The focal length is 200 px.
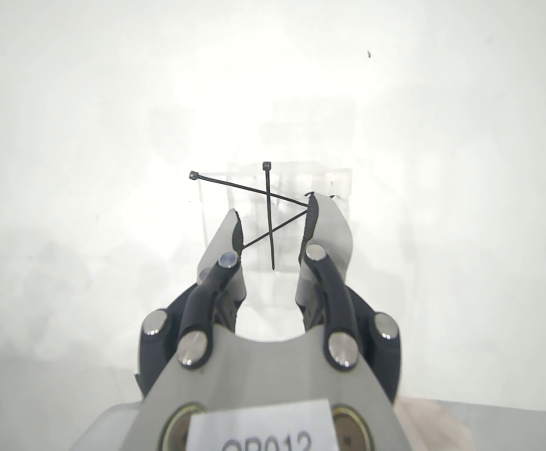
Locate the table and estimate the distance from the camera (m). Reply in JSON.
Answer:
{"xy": [102, 124], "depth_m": 0.158}

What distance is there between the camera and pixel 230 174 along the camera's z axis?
0.495ft

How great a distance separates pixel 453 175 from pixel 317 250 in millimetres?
127

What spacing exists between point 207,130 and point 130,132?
6.4 cm

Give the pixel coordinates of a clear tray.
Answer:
[336,181]

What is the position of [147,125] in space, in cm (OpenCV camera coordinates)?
(-9.7, -7.9, 15.2)

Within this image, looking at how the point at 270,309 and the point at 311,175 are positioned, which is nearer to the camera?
the point at 311,175

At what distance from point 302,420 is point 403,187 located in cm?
14.5

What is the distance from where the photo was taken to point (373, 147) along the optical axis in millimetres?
129

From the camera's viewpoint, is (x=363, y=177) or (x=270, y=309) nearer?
(x=363, y=177)

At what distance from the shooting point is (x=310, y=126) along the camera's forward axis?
0.129m

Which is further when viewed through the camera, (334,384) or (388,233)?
(388,233)

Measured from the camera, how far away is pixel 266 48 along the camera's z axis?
0.395 feet

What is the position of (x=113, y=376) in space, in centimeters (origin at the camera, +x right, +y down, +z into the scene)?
(-17.8, 16.8, 24.6)

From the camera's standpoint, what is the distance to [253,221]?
159 millimetres

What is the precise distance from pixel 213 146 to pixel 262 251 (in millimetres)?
91

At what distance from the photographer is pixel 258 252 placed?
16.2 centimetres

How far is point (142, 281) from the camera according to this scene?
0.200 metres

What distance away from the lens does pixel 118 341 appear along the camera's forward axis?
22.9cm

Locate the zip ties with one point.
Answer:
[270, 211]
